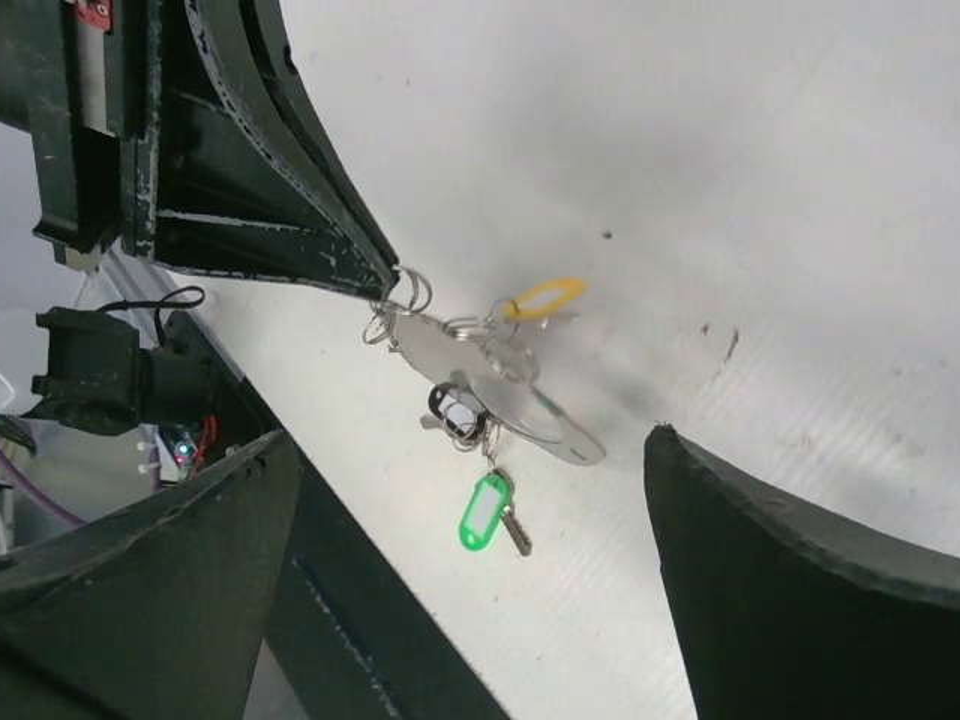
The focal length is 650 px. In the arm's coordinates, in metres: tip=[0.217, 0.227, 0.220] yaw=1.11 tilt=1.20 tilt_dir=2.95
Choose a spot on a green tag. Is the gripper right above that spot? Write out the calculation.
Green tag: pixel (489, 498)
Spot straight below the gripper: (715, 484)
Gap right in the picture ≈ -0.131 m
Gap up in the picture ≈ -0.004 m
Picture right, in the arm's axes = (cos(yaw), sin(yaw)) = (cos(1.11), sin(1.11)) = (0.445, 0.896)
Picture up, in the arm's axes = (-sin(yaw), cos(yaw)) = (-0.896, 0.445)
Move = gap right × picture right + gap up × picture up = -0.131 × (0.445, 0.896) + (-0.004) × (-0.896, 0.445) = (-0.055, -0.119) m
New position = tip + move = (0.217, 0.227) + (-0.055, -0.119) = (0.162, 0.108) m
Length of the move = √((-0.055)² + (-0.119)²) = 0.131 m
Lined up (within 0.02 m)? 0.131 ≥ 0.02, so no
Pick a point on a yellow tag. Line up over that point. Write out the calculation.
Yellow tag: pixel (564, 288)
Spot straight below the gripper: (715, 484)
Gap right in the picture ≈ -0.075 m
Gap up in the picture ≈ 0.116 m
Picture right, in the arm's axes = (cos(yaw), sin(yaw)) = (cos(1.11), sin(1.11)) = (0.445, 0.896)
Picture up, in the arm's axes = (-sin(yaw), cos(yaw)) = (-0.896, 0.445)
Move = gap right × picture right + gap up × picture up = -0.075 × (0.445, 0.896) + 0.116 × (-0.896, 0.445) = (-0.137, -0.016) m
New position = tip + move = (0.217, 0.227) + (-0.137, -0.016) = (0.080, 0.211) m
Length of the move = √((-0.137)² + (-0.016)²) = 0.138 m
Lined up to begin with (within 0.02 m)? 0.138 ≥ 0.02, so no
